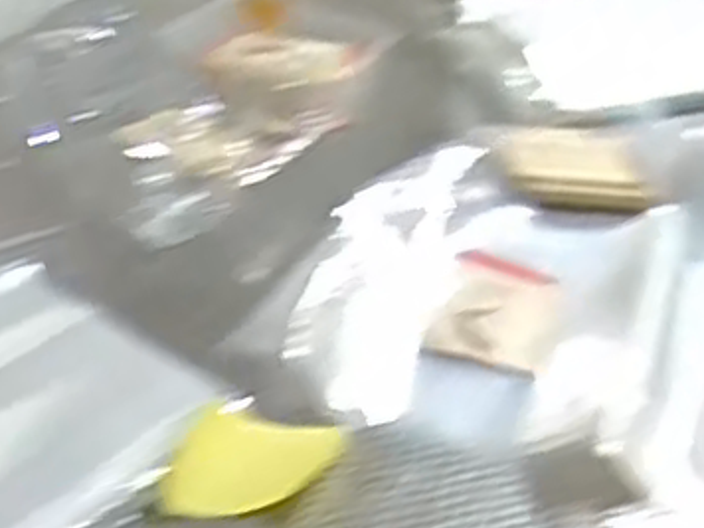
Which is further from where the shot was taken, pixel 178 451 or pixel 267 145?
pixel 267 145

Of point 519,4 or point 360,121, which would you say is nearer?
point 360,121

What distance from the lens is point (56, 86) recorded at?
1126mm

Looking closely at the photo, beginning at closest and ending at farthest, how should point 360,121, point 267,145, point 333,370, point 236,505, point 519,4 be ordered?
point 236,505 < point 333,370 < point 267,145 < point 360,121 < point 519,4

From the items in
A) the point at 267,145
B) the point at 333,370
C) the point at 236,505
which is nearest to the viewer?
the point at 236,505

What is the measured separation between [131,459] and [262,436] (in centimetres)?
8.7

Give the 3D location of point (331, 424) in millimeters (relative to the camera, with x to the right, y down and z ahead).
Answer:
(-15, 112, 843)

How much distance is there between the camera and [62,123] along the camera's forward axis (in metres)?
1.112

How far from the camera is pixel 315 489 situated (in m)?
0.787

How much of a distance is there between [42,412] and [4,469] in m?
0.058

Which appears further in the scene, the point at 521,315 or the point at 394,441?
the point at 521,315

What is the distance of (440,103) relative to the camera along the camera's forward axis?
1244 mm

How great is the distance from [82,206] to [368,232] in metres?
0.281

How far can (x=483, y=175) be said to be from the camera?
3.639ft

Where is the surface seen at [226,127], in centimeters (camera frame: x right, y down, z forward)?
(-11.7, -12.7, 113.3)

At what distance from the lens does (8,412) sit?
32.65 inches

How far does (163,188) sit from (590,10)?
59.7 cm

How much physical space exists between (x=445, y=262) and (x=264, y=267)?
0.156 m

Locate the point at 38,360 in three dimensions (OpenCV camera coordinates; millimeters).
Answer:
(-226, 70, 868)

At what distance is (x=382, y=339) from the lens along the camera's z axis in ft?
2.942

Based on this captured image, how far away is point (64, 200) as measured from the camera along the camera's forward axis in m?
1.078

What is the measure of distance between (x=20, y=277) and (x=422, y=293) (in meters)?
0.310

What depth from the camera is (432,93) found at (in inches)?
48.88
